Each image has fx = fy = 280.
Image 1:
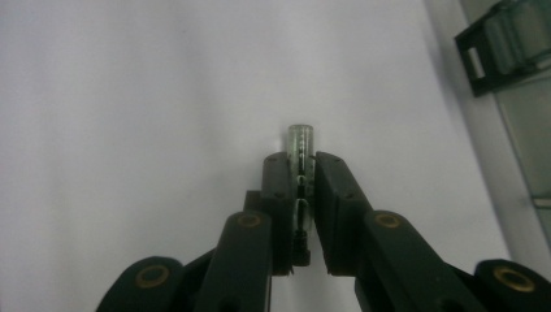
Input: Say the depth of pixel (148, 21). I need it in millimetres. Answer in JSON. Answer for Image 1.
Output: {"estimate_mm": 123}
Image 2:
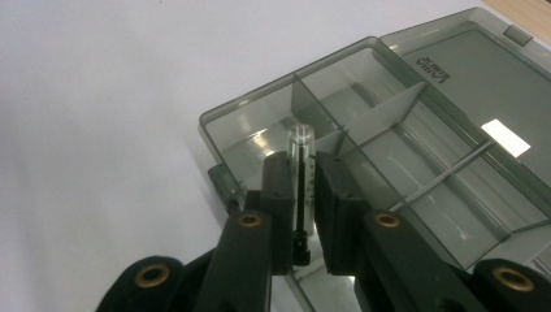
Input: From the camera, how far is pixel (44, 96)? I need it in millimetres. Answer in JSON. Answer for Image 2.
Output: {"estimate_mm": 217}
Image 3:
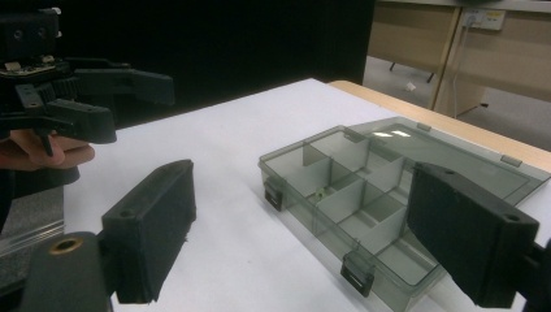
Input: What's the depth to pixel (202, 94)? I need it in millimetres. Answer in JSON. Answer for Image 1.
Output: {"estimate_mm": 120}
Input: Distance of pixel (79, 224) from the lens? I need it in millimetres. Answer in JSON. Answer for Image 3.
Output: {"estimate_mm": 301}
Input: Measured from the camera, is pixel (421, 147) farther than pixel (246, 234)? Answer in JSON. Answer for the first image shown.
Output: {"estimate": true}
